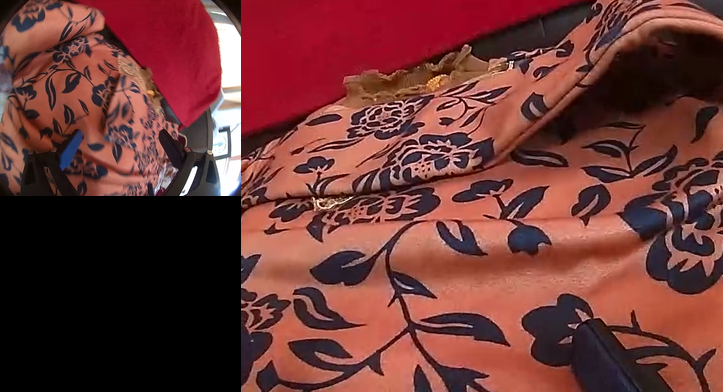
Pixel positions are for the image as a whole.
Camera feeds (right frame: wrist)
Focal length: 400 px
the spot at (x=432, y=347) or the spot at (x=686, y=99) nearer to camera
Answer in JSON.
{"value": "spot at (x=432, y=347)"}
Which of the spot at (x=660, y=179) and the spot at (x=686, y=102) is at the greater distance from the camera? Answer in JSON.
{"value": "spot at (x=686, y=102)"}
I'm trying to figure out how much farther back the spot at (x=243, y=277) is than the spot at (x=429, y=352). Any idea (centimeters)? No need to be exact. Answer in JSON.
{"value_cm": 5}
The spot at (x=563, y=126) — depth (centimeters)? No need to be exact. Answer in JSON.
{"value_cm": 23}
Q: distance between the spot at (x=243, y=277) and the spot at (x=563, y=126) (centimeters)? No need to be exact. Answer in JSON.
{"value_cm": 19}
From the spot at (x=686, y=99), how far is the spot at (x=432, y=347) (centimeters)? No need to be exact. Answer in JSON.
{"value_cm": 18}
